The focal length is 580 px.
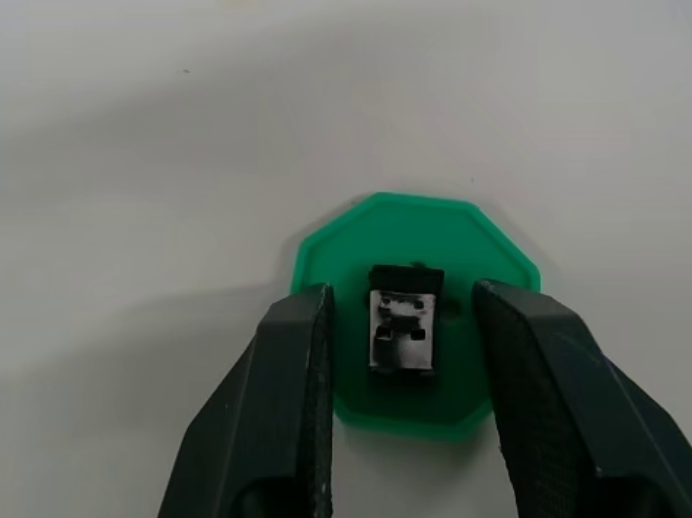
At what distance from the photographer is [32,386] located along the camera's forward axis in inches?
4.30

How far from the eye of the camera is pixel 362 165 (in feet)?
0.416

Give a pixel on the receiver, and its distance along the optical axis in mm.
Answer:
[407, 332], 96 mm

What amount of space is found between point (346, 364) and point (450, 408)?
1.9cm

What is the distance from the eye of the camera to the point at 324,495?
0.072m

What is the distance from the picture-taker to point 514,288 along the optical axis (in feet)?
0.299

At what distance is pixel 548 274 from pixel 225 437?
7.2 centimetres

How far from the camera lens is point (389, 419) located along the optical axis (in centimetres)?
9.7

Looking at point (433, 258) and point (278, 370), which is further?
point (433, 258)

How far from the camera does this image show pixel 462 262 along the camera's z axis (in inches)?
4.29

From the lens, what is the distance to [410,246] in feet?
0.365

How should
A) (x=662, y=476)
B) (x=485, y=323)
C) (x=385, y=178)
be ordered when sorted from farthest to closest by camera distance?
(x=385, y=178) → (x=485, y=323) → (x=662, y=476)

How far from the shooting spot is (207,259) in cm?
11.9

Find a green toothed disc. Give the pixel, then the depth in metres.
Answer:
(415, 277), 0.100 metres

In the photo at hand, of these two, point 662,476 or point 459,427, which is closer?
point 662,476

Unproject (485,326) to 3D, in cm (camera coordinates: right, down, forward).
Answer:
(2.2, 1.1, 9.2)

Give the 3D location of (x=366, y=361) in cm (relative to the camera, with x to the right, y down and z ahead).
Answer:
(0.4, 1.8, 10.0)

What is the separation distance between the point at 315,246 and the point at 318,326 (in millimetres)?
36

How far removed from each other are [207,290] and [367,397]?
40mm
